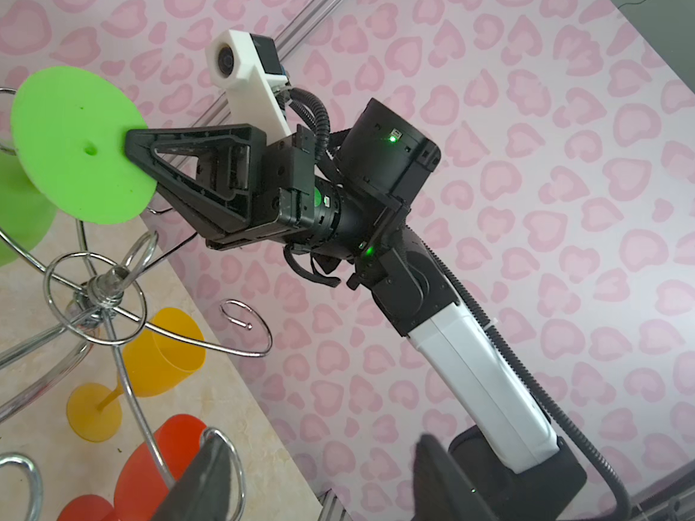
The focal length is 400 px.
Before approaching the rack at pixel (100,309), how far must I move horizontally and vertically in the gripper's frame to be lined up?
4.4 inches to the left and 1.7 inches down
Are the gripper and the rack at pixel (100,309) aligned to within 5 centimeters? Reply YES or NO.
NO
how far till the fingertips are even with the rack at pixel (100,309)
about 4.4 inches
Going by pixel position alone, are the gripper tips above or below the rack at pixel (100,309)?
below
